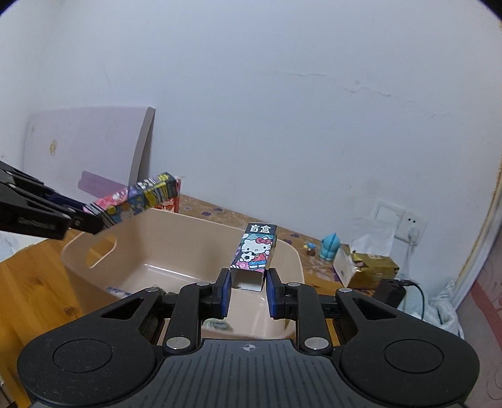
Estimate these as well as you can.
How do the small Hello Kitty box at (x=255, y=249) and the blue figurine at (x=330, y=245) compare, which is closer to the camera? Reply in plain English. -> The small Hello Kitty box is nearer the lens.
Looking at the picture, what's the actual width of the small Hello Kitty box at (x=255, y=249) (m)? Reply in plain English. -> 0.022m
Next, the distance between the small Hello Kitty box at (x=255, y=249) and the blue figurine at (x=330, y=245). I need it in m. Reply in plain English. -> 0.460m or so.
